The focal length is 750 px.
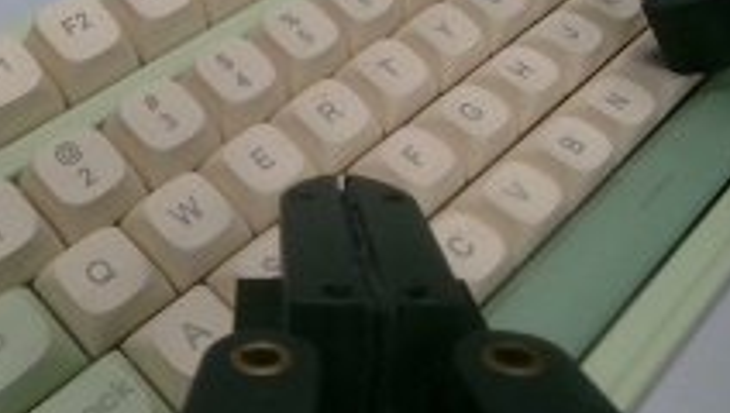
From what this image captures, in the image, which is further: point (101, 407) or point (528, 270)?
point (528, 270)

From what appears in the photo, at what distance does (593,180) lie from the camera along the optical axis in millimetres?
159

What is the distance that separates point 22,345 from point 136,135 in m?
0.044

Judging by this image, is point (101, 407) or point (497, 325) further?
point (497, 325)

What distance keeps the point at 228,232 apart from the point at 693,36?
4.21 inches

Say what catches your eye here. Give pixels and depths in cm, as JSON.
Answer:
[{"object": "keyboard", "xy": [222, 73], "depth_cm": 14.8}]

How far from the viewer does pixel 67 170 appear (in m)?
0.129

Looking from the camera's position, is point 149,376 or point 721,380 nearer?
point 149,376

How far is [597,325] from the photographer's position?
0.142 m

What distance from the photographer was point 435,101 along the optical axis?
169mm

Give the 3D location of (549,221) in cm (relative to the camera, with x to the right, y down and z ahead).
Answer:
(3.5, 0.3, 15.1)

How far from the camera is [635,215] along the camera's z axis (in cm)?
15.5

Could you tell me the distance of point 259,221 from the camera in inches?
5.47

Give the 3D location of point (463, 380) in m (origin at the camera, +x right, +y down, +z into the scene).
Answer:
(0.008, 0.015, 0.068)

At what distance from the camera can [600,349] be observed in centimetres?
14.1

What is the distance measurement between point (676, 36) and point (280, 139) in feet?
0.290

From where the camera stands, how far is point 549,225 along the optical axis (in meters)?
0.151
